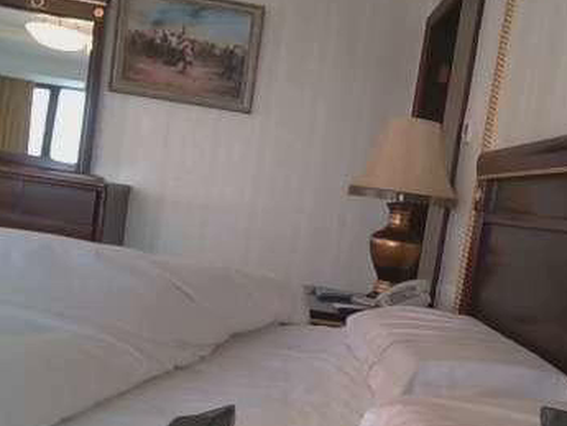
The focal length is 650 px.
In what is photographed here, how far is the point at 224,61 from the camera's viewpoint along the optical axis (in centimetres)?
381.0

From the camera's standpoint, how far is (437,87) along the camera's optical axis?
144.22 inches

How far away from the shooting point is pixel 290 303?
1.80 m

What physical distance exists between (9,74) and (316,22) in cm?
171.7

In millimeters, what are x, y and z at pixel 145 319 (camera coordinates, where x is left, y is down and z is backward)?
(238, 187, -1141)

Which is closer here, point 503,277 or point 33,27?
point 503,277

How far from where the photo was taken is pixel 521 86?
2007 mm

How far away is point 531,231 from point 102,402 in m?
1.13

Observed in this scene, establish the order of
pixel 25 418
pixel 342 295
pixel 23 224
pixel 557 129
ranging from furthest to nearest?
pixel 23 224, pixel 342 295, pixel 557 129, pixel 25 418

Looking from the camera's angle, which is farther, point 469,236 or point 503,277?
point 469,236

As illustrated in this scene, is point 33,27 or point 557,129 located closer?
point 557,129

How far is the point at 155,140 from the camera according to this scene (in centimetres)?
382.9

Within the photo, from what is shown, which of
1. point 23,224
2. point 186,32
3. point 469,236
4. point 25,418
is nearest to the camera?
point 25,418

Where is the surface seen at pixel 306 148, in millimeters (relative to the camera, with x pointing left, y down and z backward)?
(-141, -371, -3832)

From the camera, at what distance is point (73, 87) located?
3.78 meters

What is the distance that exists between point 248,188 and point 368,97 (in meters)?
0.88

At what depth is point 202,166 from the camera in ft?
12.58

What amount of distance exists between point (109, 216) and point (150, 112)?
0.69m

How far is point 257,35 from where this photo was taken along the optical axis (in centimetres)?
380.5

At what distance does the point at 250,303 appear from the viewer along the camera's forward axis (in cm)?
155.5

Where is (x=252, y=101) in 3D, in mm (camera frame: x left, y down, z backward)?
(170, -636, -3820)

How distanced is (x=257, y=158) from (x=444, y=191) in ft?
5.32

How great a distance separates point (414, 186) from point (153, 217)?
75.37 inches
